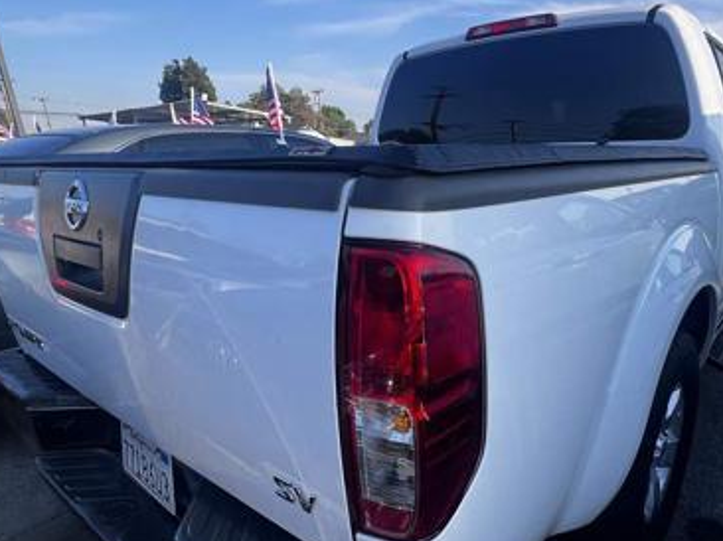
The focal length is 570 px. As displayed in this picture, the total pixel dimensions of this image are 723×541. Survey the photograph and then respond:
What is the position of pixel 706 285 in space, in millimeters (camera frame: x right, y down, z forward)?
(1366, 57, 2068)

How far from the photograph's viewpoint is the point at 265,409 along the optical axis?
3.79ft

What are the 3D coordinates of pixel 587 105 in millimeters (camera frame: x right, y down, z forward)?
(1092, -787, 2646)

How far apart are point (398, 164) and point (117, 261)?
85 centimetres

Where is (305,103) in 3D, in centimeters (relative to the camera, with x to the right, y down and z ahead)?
(-516, -1669, 6047)

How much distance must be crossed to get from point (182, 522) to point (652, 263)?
1454 millimetres

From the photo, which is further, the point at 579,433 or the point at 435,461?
the point at 579,433

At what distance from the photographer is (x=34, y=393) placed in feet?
6.67

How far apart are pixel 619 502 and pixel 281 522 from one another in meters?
1.14

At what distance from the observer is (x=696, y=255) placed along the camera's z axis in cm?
191

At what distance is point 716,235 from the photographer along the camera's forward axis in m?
2.24

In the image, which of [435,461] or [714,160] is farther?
[714,160]

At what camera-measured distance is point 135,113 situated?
27.1 m

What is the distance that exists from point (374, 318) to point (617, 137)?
213 centimetres

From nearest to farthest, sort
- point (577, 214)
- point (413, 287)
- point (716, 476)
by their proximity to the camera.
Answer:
point (413, 287), point (577, 214), point (716, 476)

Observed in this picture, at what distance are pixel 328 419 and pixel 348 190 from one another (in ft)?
1.34

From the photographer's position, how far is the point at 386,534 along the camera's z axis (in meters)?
1.03

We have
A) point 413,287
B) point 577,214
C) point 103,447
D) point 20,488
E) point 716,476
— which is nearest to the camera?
point 413,287

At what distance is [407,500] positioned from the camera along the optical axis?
1.00 m

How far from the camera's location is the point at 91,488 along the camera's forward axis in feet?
6.10

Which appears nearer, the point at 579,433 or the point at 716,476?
the point at 579,433

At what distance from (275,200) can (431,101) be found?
7.37 ft

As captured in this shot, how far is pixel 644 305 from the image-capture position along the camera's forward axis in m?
1.52
